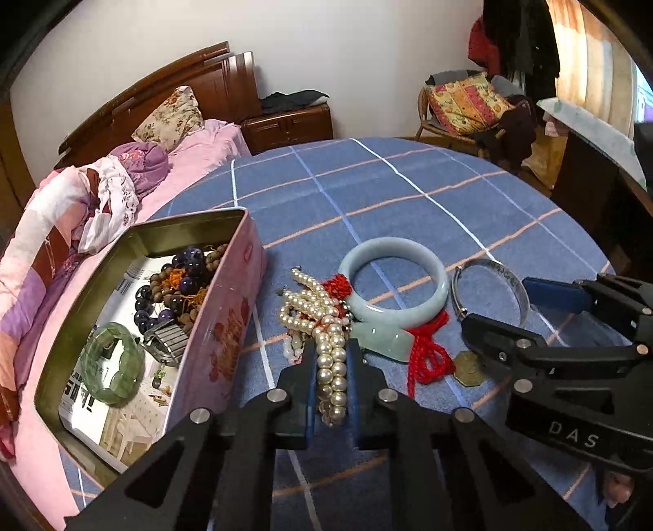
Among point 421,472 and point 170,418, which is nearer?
point 421,472

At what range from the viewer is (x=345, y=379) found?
105 mm

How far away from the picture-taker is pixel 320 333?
118 mm

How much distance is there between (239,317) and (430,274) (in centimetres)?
13.1

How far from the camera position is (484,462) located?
0.145ft

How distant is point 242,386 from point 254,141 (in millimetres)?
1534

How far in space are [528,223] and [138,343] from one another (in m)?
0.366

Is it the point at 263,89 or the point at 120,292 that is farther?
the point at 263,89

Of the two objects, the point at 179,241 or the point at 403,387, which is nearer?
the point at 403,387

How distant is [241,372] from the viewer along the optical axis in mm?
139

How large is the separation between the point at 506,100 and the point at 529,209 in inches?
47.59

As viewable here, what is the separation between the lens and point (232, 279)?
141mm

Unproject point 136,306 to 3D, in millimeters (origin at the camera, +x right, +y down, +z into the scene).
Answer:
(-158, 20, 162)

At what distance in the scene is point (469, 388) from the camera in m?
0.115

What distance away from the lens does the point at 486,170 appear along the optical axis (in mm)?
255

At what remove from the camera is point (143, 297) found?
172 millimetres

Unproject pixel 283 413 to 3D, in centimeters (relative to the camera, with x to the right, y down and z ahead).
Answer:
(-1.5, 4.3, 7.3)
